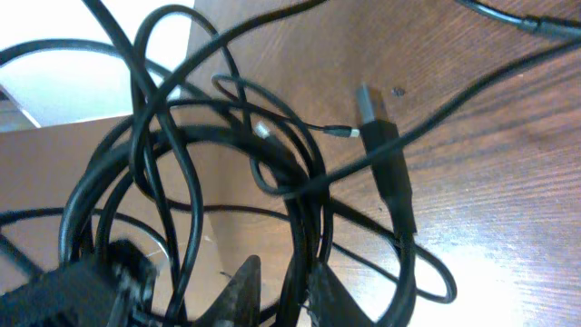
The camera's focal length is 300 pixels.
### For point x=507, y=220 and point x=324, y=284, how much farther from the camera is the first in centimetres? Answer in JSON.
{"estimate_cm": 8.0}

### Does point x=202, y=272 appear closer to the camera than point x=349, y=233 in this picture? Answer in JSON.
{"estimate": false}

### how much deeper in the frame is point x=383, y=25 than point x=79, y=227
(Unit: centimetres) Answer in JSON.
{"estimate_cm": 10.7}

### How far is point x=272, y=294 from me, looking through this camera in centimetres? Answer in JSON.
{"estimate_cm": 52.4}

